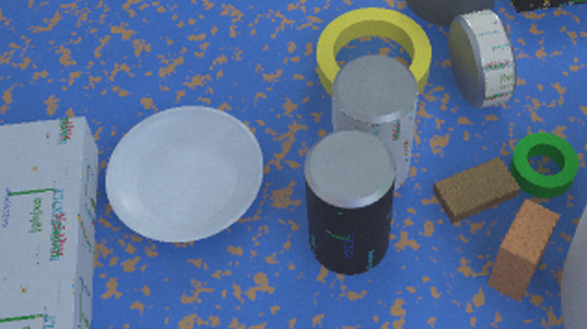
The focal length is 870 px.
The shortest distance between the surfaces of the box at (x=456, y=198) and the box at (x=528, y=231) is 33 mm.
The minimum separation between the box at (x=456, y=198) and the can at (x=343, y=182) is 52 mm.
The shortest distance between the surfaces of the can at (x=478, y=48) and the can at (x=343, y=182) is 128 mm.
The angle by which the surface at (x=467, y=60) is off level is 89°.
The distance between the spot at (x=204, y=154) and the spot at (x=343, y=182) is 196 mm.
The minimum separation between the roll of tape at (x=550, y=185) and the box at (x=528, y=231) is 47 mm.
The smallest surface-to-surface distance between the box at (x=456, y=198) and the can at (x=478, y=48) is 47 mm.
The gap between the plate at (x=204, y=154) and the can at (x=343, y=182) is 51 mm.
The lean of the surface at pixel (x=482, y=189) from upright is 90°.
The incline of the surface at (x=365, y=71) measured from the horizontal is 0°.
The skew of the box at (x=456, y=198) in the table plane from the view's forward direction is 72°.
